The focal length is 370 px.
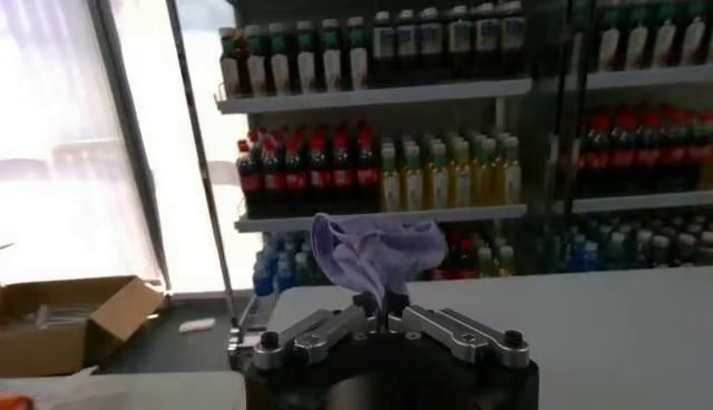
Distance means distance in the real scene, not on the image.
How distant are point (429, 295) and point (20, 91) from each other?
82.38 inches

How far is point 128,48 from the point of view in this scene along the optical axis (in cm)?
160.2

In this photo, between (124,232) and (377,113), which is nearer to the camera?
(377,113)

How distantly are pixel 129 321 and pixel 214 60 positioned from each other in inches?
49.59

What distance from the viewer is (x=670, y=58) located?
1047 mm

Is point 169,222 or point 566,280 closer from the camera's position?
point 566,280

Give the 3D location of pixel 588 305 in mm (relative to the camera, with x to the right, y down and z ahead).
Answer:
(332, 135, 521)

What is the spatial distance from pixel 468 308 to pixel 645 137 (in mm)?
947

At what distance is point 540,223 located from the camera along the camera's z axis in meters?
1.06

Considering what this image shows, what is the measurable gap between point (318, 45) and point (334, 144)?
0.932ft

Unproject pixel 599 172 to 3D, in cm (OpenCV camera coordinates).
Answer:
(73.7, -11.8, 110.4)

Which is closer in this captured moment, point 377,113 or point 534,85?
point 534,85

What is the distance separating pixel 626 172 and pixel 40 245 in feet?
8.60

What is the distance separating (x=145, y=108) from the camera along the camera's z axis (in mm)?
1673

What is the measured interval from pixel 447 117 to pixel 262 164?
69.0 cm

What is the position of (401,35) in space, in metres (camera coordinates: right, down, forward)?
(0.126, -0.491, 1.023)

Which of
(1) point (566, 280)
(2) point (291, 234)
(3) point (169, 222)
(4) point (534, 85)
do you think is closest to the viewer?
(1) point (566, 280)

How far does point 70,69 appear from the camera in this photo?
1.63 metres

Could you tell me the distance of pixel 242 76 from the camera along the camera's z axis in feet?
3.49

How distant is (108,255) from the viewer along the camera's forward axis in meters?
1.92

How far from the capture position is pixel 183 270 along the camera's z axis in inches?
76.83

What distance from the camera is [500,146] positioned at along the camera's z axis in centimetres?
110.9

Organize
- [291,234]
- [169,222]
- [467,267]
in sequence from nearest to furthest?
1. [467,267]
2. [291,234]
3. [169,222]
